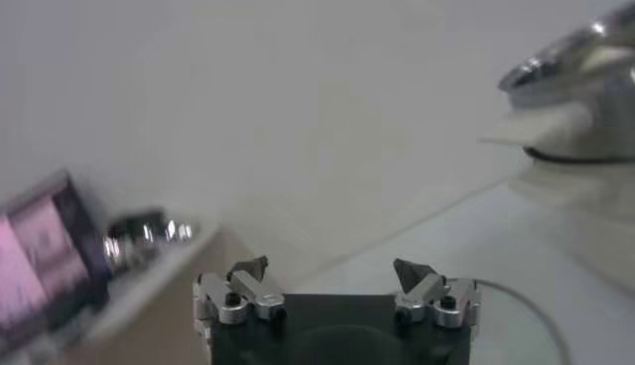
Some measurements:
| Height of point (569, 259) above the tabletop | 0cm |
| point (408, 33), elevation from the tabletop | 33cm |
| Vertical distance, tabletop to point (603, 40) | 20cm |
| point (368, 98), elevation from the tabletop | 27cm |
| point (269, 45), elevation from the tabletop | 45cm |
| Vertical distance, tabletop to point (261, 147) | 29cm |
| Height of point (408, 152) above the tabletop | 14cm |
